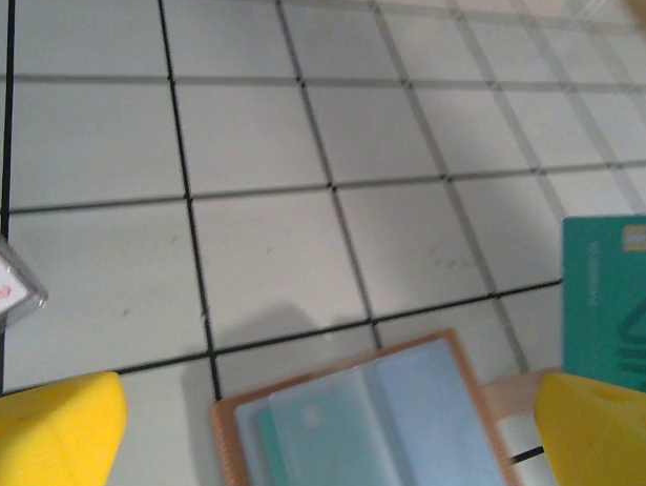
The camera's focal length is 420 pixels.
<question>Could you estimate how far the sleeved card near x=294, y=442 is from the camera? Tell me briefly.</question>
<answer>The depth of the sleeved card near x=294, y=442 is 21.6 cm.</answer>
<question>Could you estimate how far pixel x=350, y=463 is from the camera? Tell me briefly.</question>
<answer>The depth of pixel x=350, y=463 is 21.9 cm.</answer>
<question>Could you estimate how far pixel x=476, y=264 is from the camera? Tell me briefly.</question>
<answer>The depth of pixel x=476, y=264 is 30.5 cm.</answer>
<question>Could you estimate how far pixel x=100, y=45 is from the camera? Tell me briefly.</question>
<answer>The depth of pixel x=100, y=45 is 29.8 cm.</answer>
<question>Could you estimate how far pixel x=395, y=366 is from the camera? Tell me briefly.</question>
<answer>The depth of pixel x=395, y=366 is 25.0 cm.</answer>
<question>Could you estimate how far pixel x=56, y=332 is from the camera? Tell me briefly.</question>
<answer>The depth of pixel x=56, y=332 is 21.3 cm.</answer>
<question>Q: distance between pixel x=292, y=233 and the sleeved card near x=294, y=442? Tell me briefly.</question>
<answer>Between pixel x=292, y=233 and the sleeved card near x=294, y=442, the distance is 12.6 cm.</answer>
